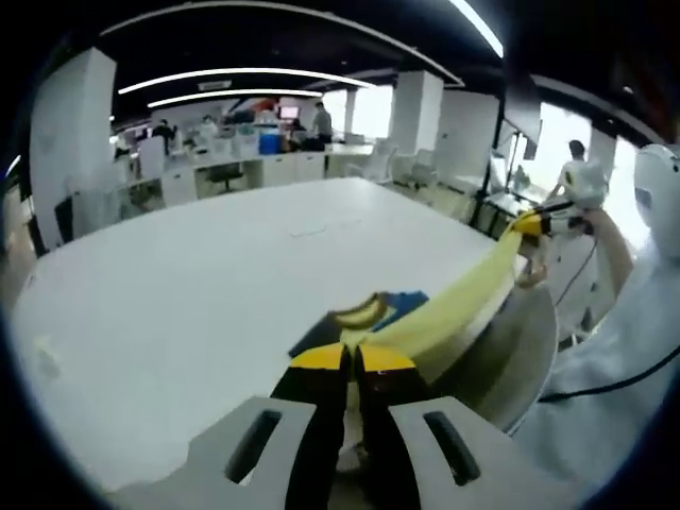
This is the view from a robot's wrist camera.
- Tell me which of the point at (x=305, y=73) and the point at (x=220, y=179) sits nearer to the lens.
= point at (x=220, y=179)
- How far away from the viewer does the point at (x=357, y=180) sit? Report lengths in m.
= 1.5
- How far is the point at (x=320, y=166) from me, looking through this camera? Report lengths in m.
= 2.7
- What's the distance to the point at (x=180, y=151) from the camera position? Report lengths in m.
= 3.6
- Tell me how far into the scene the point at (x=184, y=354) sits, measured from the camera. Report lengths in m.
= 0.3
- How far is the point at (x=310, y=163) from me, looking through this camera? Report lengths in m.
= 2.6
